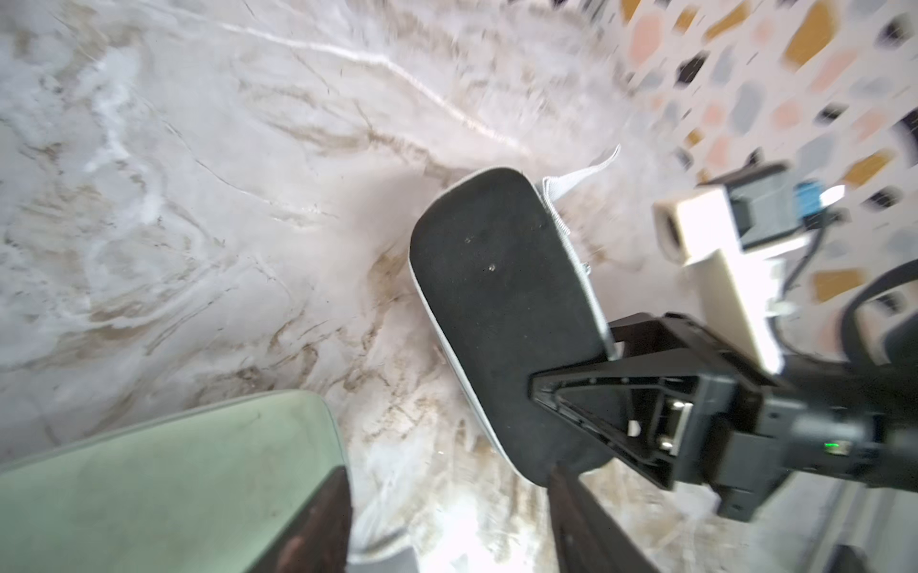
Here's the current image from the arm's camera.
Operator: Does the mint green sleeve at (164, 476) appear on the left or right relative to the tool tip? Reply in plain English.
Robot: The answer is left.
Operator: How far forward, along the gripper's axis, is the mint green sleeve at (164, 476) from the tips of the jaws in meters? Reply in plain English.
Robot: Roughly 0.029 meters.
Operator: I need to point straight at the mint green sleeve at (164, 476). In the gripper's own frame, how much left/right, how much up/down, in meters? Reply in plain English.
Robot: Move the gripper 0.125 meters to the left and 0.039 meters down.
